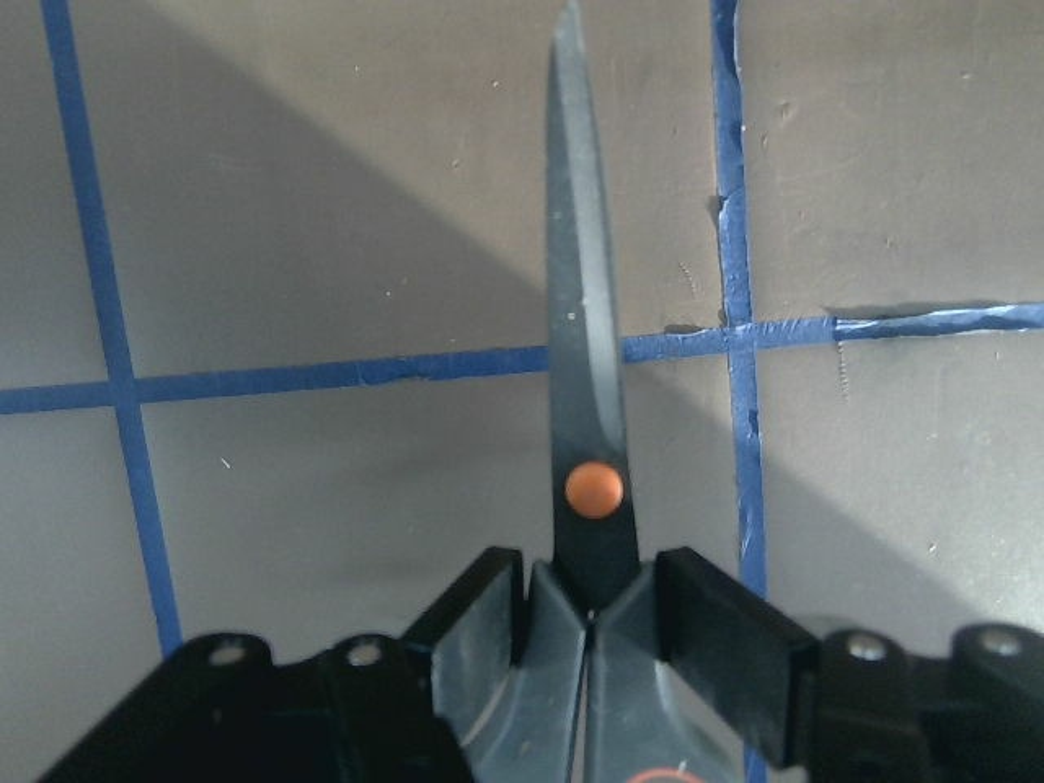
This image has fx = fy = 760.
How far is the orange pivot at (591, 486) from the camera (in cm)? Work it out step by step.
True size ≈ 1.0 cm
Edges: (574, 469), (614, 510)
Size in the image = √((614 - 574)² + (510 - 469)²) = 57 px
Depth = focal length · true size / size in the image = 760 · 1.0 / 57 = 13.3 cm
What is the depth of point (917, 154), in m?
0.278
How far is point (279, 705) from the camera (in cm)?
10.2
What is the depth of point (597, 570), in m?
0.141
